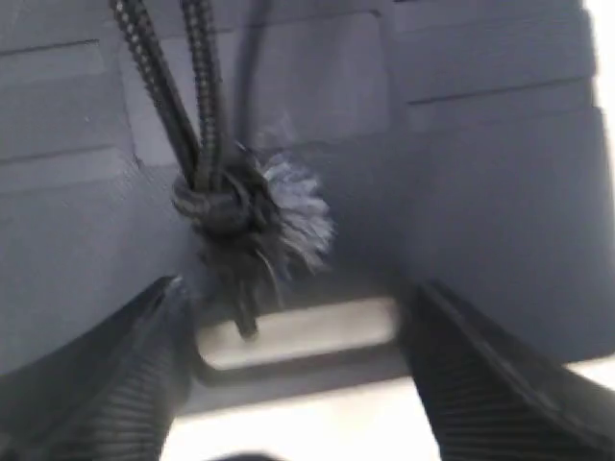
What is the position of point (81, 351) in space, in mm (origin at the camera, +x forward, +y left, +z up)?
(79, 37, -24)

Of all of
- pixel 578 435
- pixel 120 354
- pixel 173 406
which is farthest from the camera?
pixel 173 406

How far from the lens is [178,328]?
0.11 meters

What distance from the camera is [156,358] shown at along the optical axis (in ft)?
0.31

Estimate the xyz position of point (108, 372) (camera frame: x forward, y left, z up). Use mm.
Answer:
(74, 30, -25)

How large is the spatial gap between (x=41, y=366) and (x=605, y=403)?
0.08 m

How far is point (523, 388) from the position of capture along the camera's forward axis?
69mm

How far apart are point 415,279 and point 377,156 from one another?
34 mm

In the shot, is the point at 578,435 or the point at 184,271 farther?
the point at 184,271

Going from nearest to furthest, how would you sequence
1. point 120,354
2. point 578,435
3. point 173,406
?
point 578,435 < point 120,354 < point 173,406

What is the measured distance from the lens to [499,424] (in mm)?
72

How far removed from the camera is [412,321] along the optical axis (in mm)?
118

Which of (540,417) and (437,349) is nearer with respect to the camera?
(540,417)

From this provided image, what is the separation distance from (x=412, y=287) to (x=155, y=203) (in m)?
0.07

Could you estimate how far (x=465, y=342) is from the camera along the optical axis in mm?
87

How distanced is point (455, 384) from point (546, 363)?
0.060 feet

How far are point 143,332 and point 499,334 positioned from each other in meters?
0.07

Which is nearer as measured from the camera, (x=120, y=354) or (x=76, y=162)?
(x=120, y=354)

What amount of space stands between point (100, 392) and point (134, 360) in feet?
0.04

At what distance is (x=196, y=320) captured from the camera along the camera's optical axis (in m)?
0.12

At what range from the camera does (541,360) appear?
0.261ft

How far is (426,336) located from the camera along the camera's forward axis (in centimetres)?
10.7

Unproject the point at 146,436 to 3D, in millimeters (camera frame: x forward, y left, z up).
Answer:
(92, 31, -44)
